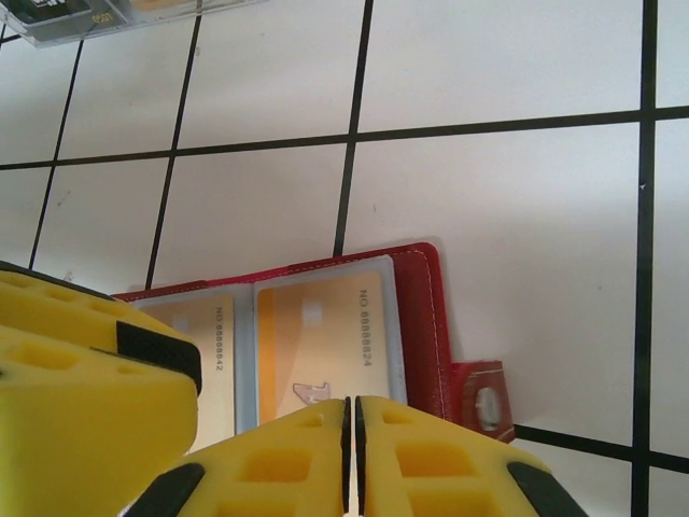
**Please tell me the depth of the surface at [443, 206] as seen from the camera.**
15.1 cm.

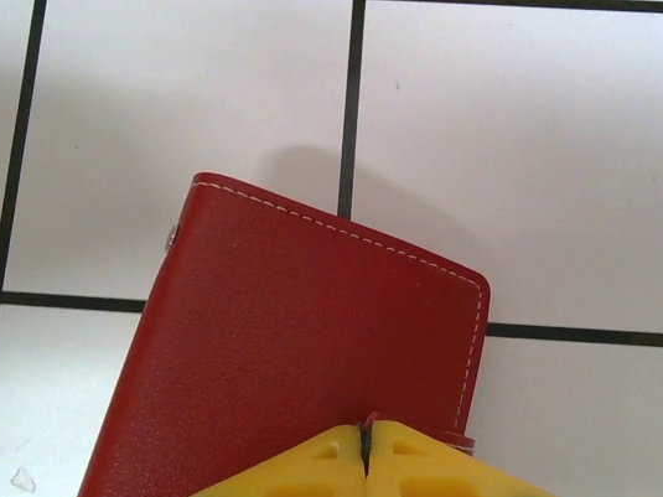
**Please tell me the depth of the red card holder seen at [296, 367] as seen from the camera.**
10.8 cm.

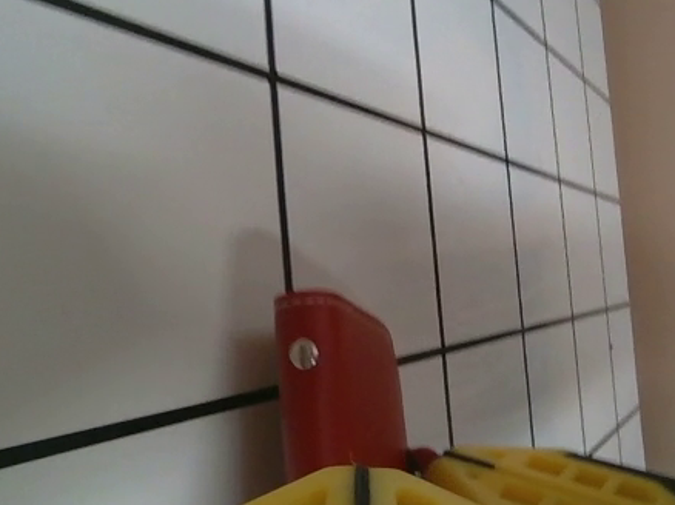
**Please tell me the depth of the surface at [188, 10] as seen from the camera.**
17.5 cm.

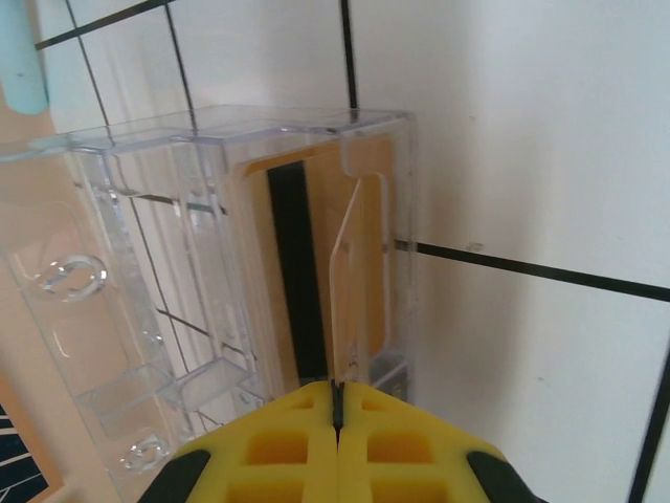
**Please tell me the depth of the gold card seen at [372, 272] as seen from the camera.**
14.2 cm.

